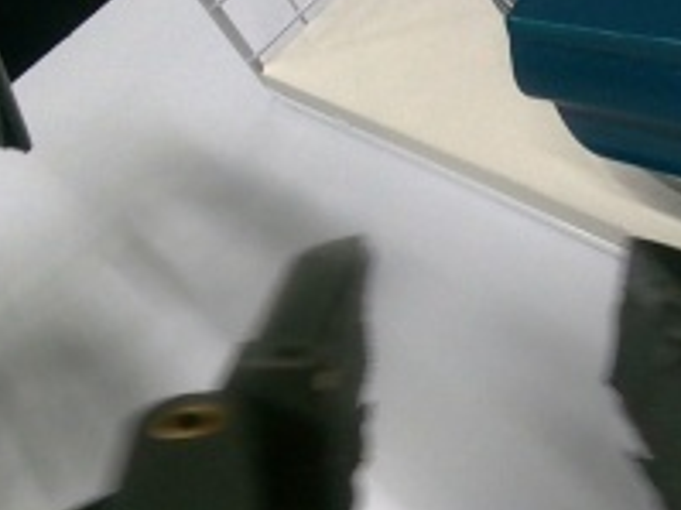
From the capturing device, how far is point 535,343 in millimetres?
188

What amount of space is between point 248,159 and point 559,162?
0.137 meters

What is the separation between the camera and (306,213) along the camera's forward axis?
263 mm

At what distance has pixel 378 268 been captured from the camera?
0.231 meters

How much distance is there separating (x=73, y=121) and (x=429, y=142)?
0.226 meters

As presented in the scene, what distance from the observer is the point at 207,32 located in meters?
0.381

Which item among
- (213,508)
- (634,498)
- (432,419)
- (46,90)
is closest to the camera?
(213,508)

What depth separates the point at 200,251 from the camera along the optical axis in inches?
10.93

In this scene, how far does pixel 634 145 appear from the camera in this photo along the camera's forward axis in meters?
0.136

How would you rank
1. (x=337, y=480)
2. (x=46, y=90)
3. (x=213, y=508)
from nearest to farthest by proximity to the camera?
1. (x=213, y=508)
2. (x=337, y=480)
3. (x=46, y=90)

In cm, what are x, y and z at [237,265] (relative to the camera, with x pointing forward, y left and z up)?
(26.3, 3.5, -0.4)

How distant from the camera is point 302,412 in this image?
0.079 m

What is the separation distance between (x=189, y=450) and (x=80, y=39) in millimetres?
430

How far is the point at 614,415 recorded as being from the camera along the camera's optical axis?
0.166 m

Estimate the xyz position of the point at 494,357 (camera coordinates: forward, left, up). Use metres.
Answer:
(0.192, -0.041, -0.027)

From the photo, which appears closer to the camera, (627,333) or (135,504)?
(135,504)

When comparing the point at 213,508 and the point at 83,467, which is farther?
the point at 83,467

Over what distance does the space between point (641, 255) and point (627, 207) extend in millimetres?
87

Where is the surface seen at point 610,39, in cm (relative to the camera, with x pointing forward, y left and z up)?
(12.2, -4.6, 3.7)

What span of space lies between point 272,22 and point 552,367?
0.768ft

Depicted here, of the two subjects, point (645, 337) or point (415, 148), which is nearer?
point (645, 337)

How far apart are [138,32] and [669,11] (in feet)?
1.151

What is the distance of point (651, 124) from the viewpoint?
128 millimetres
